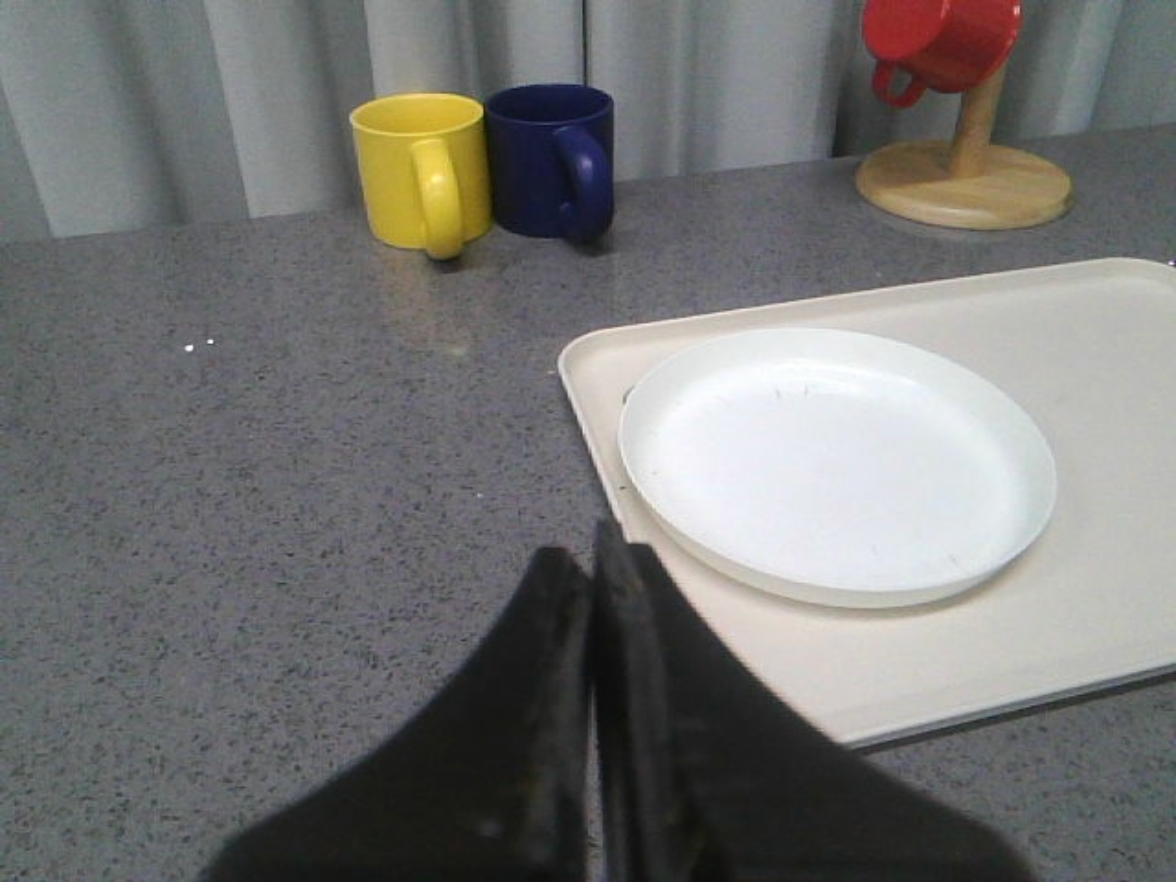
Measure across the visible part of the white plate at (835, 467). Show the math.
True size ≈ 18.1 cm
Edges: (620, 428), (1052, 507)
Size in pixels = sqrt((1052 - 620)^2 + (507 - 428)^2) = 439 px
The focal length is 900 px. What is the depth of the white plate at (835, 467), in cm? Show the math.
Distance from the camera = focal length * true size / size in pixels = 900 * 18.1 / 439 = 37.1 cm
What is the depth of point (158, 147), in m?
0.66
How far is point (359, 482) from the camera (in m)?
0.41
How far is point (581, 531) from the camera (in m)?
0.38
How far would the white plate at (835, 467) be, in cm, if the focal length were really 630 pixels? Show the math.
Distance from the camera = focal length * true size / size in pixels = 630 * 18.1 / 439 = 26.0 cm
